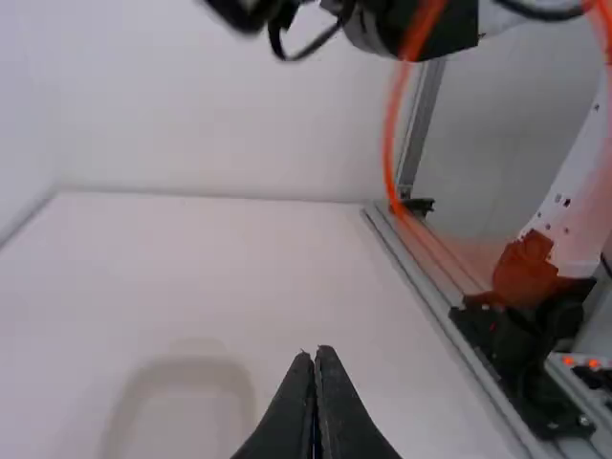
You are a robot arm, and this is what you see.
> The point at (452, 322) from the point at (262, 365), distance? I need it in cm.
28.0 centimetres
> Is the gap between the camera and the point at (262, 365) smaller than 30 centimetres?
No
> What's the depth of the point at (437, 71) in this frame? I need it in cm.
81.5 centimetres
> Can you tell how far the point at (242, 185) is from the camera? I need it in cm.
88.5 centimetres
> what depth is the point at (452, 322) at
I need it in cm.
54.2 centimetres
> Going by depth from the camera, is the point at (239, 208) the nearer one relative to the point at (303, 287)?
No
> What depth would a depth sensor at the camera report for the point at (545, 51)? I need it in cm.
84.5 centimetres
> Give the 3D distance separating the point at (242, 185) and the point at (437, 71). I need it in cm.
50.8 centimetres
